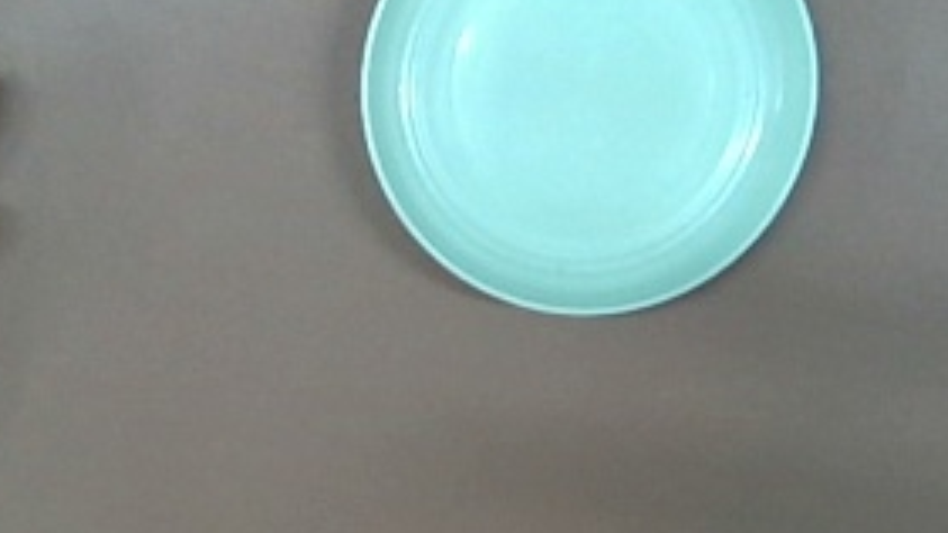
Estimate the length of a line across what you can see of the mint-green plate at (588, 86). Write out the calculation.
True span ~ 19.8 cm
Opposite edges: (362, 84), (814, 84)
Apparent span = 814 - 362 = 452 px
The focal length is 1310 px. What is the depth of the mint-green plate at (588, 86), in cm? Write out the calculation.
Depth = focal length * true span / apparent span = 1310 * 19.8 / 452 = 57.4 cm
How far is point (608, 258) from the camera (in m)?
0.598
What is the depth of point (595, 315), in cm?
61.2
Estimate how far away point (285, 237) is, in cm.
60.9
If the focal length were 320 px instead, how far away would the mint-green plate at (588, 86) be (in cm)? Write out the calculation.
Depth = focal length * true span / apparent span = 320 * 19.8 / 452 = 14.0 cm
